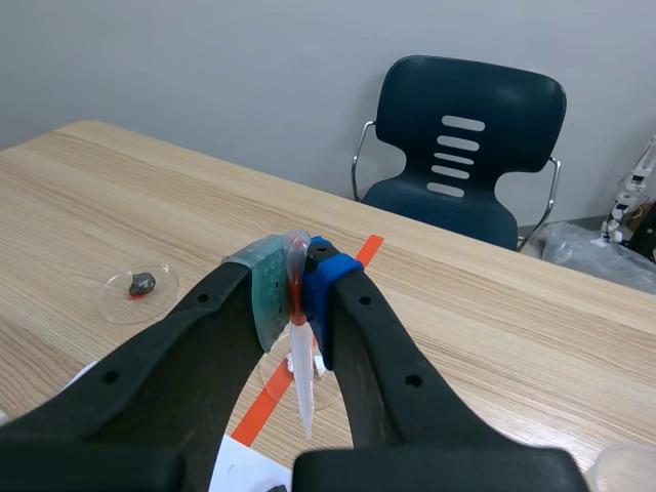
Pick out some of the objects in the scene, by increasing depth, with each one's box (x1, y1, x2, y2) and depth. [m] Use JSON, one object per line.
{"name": "white paper sheet", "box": [65, 362, 291, 492], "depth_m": 0.330}
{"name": "red tape strip", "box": [231, 235, 383, 447], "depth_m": 0.373}
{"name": "clear petri dish", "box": [258, 329, 341, 413], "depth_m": 0.384}
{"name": "clear petri dish", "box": [95, 263, 179, 325], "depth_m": 0.458}
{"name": "black rock", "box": [129, 273, 156, 296], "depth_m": 0.458}
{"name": "dark blue chair", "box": [352, 55, 566, 250], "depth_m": 1.033}
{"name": "clear plastic bag", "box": [539, 222, 656, 294], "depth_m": 1.488}

